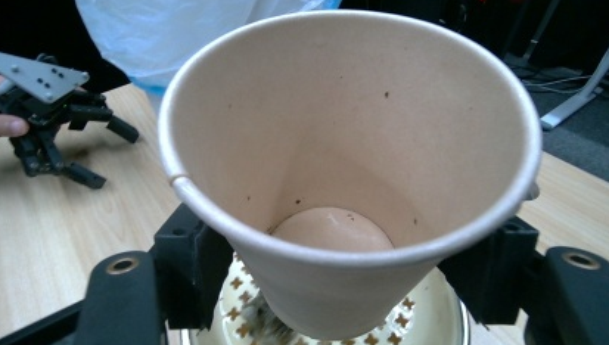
Between the paper cup at pixel (345, 179) and the surface at (522, 298), what's closest to the camera?

The surface at (522, 298)

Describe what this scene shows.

A pale paper cup is held between dark gripper parts above a patterned dish on a light wooden table. A few small dark specks are stuck inside the cup. Behind it are a bluish translucent plastic bag and, on the left, a black and grey mechanical gripper with a person's finger touching it.

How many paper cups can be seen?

Just one

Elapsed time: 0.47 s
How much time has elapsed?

The elapsed time is 0.47 s.

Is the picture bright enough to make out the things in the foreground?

Yes, the foreground is lit well enough to see clearly, though the background at the top is quite dark.

